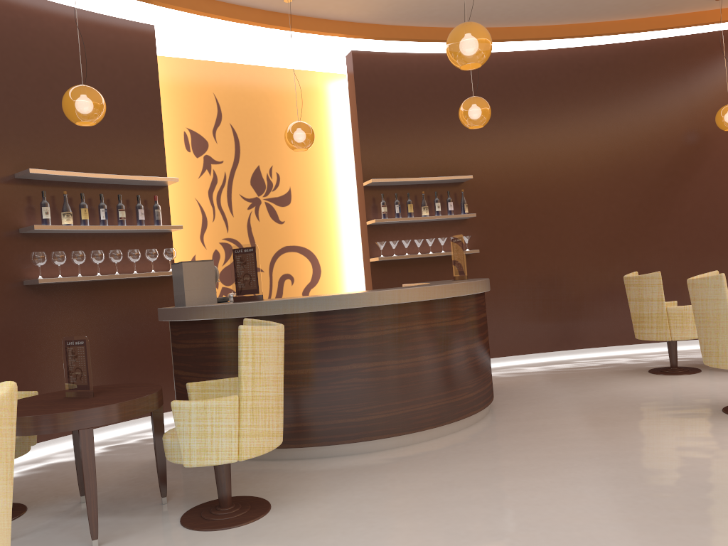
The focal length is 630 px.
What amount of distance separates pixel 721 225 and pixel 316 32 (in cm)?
530

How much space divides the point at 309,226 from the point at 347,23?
7.67 ft

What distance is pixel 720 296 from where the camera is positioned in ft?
14.1

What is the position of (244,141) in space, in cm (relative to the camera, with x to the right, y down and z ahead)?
(-139, -152, 730)

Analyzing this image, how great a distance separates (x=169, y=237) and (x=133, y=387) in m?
2.62

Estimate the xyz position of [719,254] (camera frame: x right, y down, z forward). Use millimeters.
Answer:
(4295, -227, 7611)

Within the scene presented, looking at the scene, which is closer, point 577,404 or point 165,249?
point 577,404

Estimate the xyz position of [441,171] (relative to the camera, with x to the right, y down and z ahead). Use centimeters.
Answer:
(93, -121, 751)

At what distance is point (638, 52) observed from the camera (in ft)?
25.3

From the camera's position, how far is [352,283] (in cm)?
792

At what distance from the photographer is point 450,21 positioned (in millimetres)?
7130

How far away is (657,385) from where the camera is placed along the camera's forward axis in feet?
18.6

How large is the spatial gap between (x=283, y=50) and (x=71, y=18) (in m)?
2.37

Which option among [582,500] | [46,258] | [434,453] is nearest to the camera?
[582,500]

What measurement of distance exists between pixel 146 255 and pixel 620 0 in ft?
18.7

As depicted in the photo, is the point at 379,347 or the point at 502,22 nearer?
the point at 379,347

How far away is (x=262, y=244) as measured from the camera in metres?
7.35

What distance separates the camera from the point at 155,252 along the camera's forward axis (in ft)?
18.9

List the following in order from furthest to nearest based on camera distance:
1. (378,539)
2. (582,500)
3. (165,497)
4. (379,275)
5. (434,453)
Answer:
(379,275) > (434,453) > (165,497) > (582,500) > (378,539)

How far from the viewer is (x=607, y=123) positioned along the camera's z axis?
7.73 metres

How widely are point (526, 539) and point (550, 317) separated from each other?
522cm

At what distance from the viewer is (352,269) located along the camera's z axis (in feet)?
26.0

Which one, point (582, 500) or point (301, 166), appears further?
point (301, 166)
